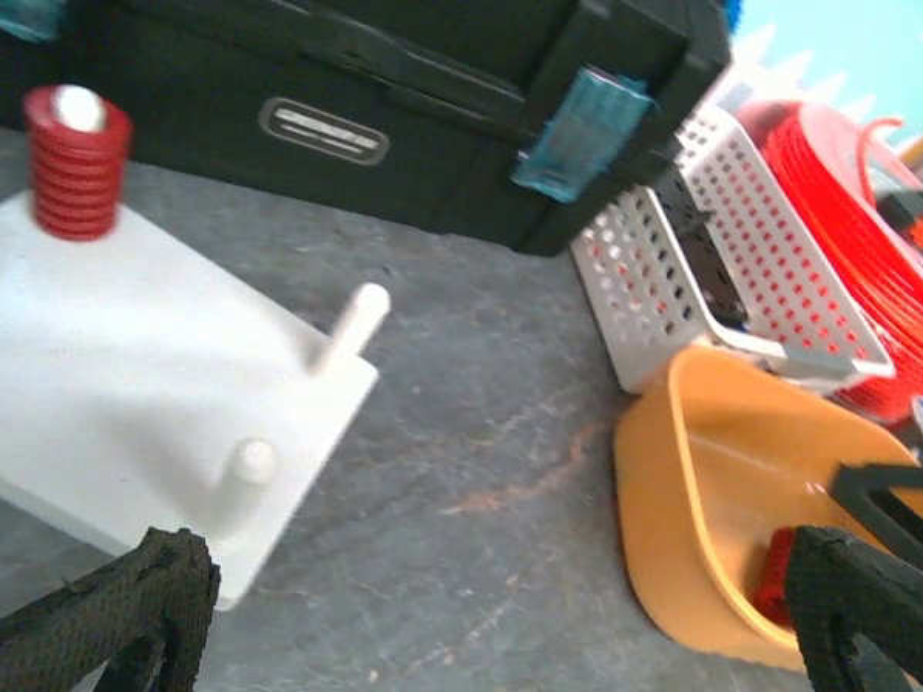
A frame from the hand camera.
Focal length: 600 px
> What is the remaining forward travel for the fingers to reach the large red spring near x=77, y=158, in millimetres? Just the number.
147
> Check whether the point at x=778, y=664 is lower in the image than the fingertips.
yes
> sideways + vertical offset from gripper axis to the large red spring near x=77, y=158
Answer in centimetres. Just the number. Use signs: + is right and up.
[-15.1, 5.1]
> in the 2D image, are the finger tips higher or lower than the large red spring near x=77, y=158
lower
